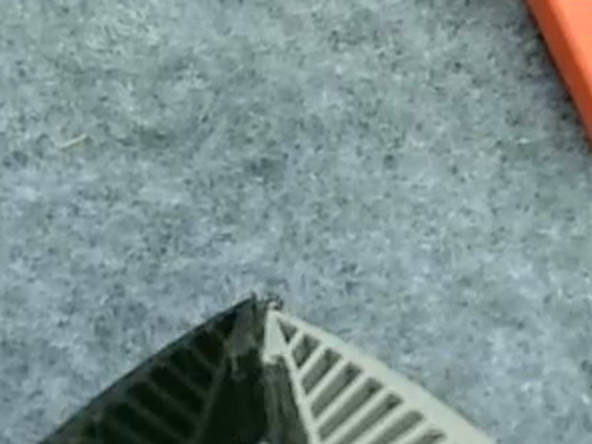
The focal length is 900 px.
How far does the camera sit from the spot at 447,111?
5 in
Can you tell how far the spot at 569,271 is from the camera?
5 in
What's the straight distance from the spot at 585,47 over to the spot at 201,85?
2 in
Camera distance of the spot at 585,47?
5 in
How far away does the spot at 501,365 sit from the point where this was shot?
5 in
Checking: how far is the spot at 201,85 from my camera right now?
5 in
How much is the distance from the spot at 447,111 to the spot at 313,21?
1 in
